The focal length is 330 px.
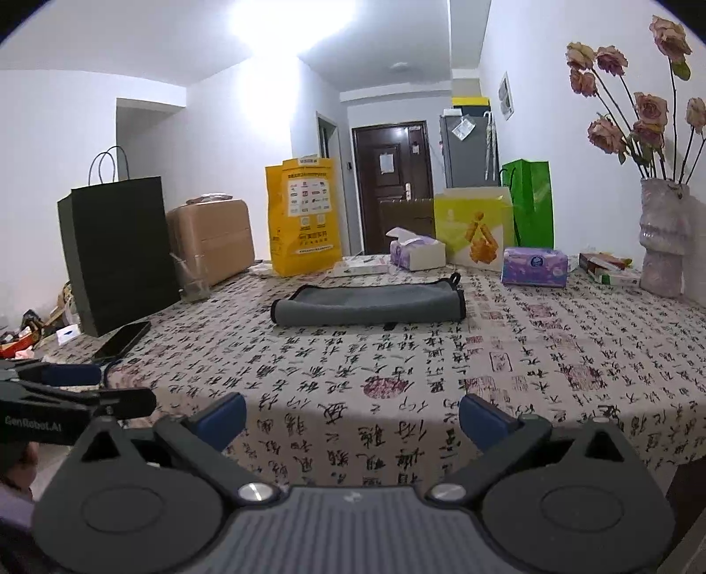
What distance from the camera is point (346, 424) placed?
28.1 centimetres

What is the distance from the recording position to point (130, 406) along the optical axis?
157 mm

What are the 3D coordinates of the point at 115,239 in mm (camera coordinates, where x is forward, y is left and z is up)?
(553, 517, 169)

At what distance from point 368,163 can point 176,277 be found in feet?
15.44

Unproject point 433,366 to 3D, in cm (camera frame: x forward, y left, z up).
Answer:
(34.5, -8.3, -5.2)

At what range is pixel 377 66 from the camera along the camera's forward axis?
321.2cm

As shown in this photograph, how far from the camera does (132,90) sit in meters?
2.09

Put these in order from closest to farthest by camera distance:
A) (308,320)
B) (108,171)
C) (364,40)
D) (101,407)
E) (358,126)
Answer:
1. (101,407)
2. (308,320)
3. (108,171)
4. (364,40)
5. (358,126)

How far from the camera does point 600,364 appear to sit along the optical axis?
0.29 metres

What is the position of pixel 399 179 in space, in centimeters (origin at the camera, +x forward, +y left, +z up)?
(475.3, -68.4, 214.0)

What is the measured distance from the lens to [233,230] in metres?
0.91

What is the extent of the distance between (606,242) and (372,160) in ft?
14.68

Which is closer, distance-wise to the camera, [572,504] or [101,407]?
[572,504]

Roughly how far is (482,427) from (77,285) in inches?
30.55

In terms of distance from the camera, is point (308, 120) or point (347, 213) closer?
point (308, 120)

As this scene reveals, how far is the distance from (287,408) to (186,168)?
3.83 meters

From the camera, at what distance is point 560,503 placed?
0.149 ft

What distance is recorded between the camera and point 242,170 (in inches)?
118.04

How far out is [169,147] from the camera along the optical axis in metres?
3.06

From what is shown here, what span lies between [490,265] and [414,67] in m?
4.04

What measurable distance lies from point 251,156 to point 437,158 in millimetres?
2850

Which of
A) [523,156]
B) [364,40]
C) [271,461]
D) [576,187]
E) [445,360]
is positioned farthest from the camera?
[364,40]

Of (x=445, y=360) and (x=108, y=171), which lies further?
(x=108, y=171)
